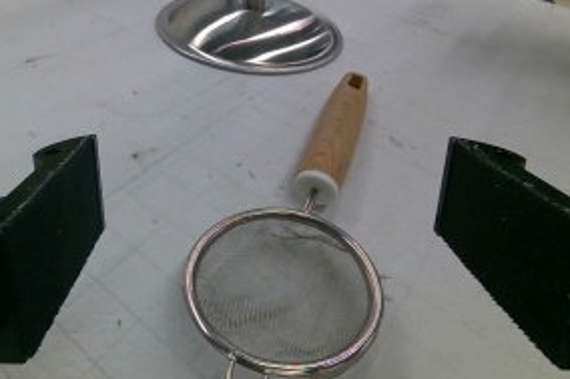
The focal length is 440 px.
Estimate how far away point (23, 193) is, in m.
0.073
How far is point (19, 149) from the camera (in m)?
0.215
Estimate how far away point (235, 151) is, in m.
0.232
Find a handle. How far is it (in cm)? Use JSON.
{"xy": [328, 153], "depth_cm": 20.6}
